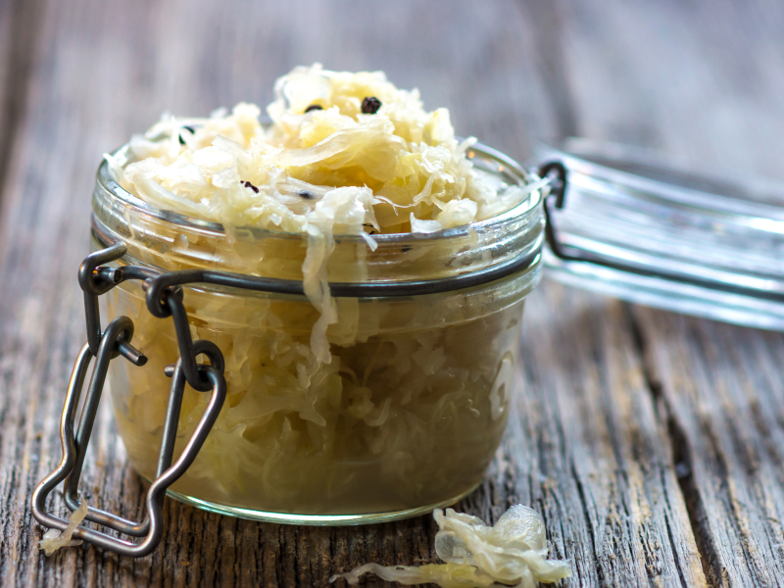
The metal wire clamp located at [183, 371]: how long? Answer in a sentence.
A ruler laid along the metal wire clamp located at [183, 371] would read about 0.103 metres.
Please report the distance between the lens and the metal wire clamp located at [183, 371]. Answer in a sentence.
In camera coordinates, the metal wire clamp located at [183, 371] has a depth of 0.217 metres.
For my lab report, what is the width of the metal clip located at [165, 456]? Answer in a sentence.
To fit around the metal clip located at [165, 456], the fingers should spread 0.024 metres.
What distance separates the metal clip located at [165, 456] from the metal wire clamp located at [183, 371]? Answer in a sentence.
The actual distance between the metal clip located at [165, 456] and the metal wire clamp located at [183, 371] is close to 0.016 metres.
